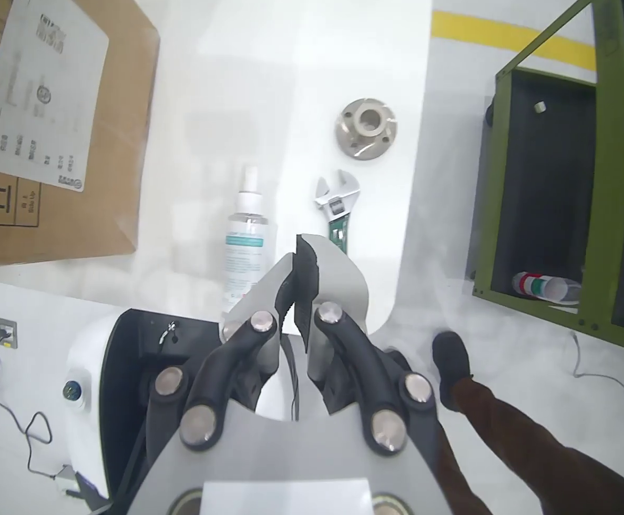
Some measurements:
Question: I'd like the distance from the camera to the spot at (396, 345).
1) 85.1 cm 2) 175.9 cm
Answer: 1

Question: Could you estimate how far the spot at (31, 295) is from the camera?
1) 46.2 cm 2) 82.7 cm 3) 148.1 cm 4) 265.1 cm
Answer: 2

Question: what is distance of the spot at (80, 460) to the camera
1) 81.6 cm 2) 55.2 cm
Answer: 2

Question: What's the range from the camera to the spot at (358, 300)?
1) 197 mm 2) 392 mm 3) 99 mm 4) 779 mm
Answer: 3

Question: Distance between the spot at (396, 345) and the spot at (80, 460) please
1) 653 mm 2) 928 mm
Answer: 2

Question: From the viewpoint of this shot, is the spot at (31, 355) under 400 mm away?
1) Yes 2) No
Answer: 2

